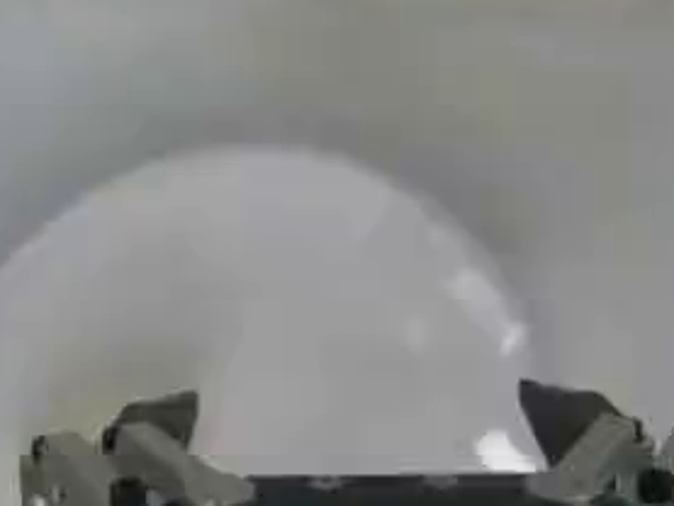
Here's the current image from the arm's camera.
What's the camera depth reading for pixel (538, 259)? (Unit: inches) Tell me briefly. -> 18.1in from the camera.
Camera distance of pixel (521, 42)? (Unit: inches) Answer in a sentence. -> I'd estimate 18.1in.
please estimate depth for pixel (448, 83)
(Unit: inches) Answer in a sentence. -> The depth is 17.4in.
